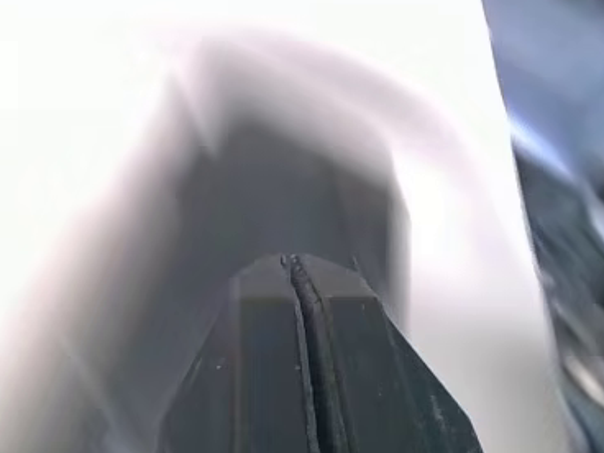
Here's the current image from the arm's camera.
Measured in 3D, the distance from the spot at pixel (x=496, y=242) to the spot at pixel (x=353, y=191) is 0.084 m.
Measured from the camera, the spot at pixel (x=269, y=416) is 0.063 m away.
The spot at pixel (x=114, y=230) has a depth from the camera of 0.199 m.
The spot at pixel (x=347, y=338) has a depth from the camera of 0.072 m.
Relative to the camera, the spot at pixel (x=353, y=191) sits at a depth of 0.282 m.
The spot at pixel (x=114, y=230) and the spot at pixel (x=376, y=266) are 0.106 m apart.
